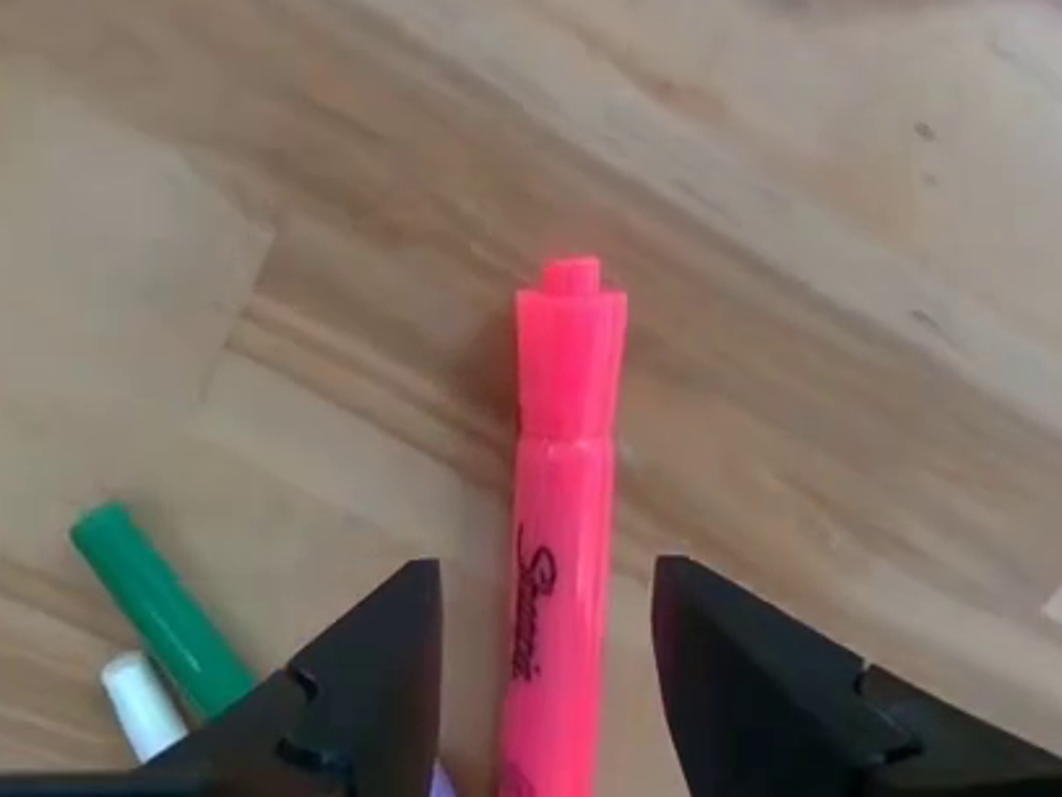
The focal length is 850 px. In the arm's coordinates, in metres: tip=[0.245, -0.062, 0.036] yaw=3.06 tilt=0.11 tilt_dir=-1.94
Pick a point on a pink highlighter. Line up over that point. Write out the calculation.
Pink highlighter: pixel (555, 626)
Spot straight below the gripper: (527, 504)
Gap right in the image ≈ 0.006 m
Gap up in the image ≈ -0.022 m
Image right, in the arm's axes = (cos(yaw), sin(yaw)) = (cos(3.06), sin(3.06)) = (-0.997, 0.082)
Image up, in the arm's axes = (-sin(yaw), cos(yaw)) = (-0.082, -0.997)
Move = gap right · image right + gap up · image up = 0.006 · (-0.997, 0.082) + (-0.022) · (-0.082, -0.997) = (-0.004, 0.022) m
Target = tip + move = (0.245, -0.062) + (-0.004, 0.022) = (0.241, -0.040) m
Length of the move = √((-0.004)² + 0.022²) = 0.022 m
Lined up to begin with (within 0.02 m)? 0.022 ≥ 0.02, so no
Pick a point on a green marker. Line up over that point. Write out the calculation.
Green marker: pixel (160, 615)
Spot straight below the gripper: (527, 504)
Gap right in the image ≈ -0.065 m
Gap up in the image ≈ -0.020 m
Image right, in the arm's axes = (cos(yaw), sin(yaw)) = (cos(3.06), sin(3.06)) = (-0.997, 0.082)
Image up, in the arm's axes = (-sin(yaw), cos(yaw)) = (-0.082, -0.997)
Move = gap right · image right + gap up · image up = -0.065 · (-0.997, 0.082) + (-0.020) · (-0.082, -0.997) = (0.066, 0.015) m
Target = tip + move = (0.245, -0.062) + (0.066, 0.015) = (0.311, -0.047) m
Length of the move = √(0.066² + 0.015²) = 0.068 m
Lined up to begin with (within 0.02 m)? 0.068 ≥ 0.02, so no
